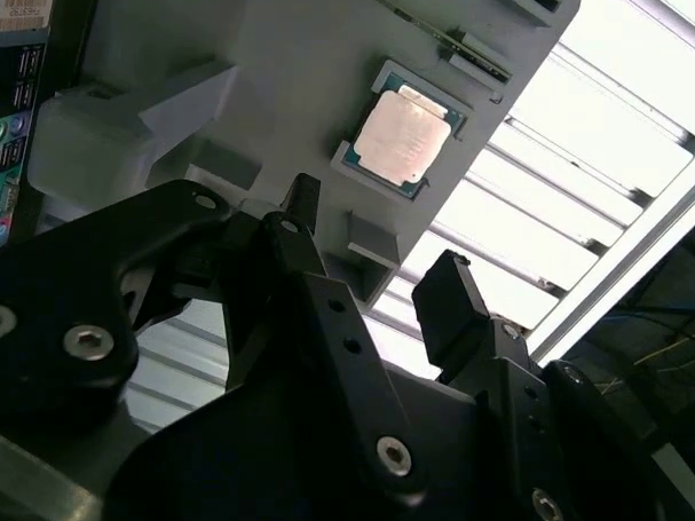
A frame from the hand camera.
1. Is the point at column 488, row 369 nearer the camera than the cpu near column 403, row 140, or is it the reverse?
point at column 488, row 369
